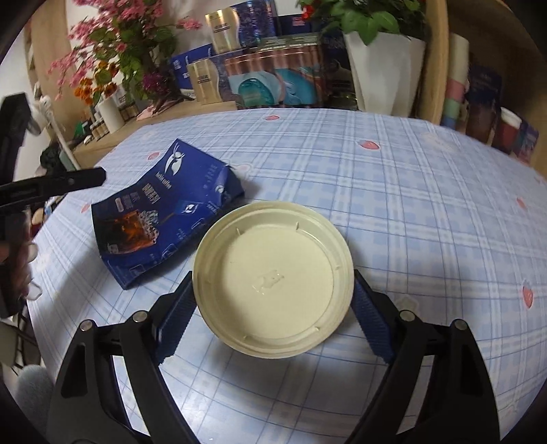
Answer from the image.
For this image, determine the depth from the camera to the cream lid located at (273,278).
approximately 11.6 centimeters

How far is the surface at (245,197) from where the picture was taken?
approximately 20.5 centimeters

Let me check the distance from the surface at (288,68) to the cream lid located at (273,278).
approximately 38.6 centimeters

